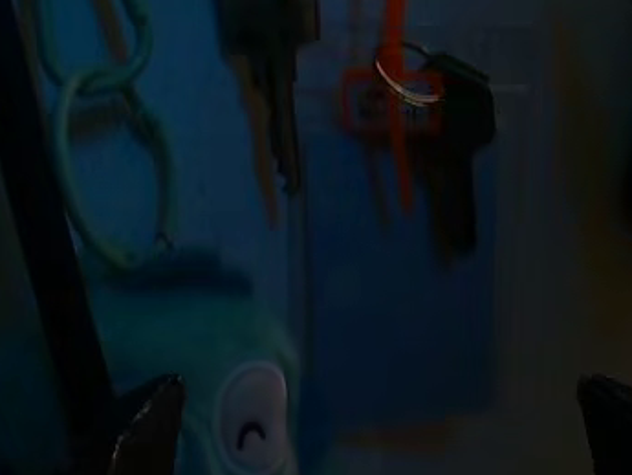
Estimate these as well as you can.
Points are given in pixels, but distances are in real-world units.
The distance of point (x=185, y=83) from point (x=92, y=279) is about 5.2 cm.
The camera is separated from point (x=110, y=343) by 14.0 cm.
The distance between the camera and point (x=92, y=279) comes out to 14.7 cm.
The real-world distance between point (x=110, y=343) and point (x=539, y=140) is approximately 15.3 cm.
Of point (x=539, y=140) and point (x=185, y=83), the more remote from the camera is point (x=539, y=140).
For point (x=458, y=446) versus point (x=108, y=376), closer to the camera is point (x=108, y=376).
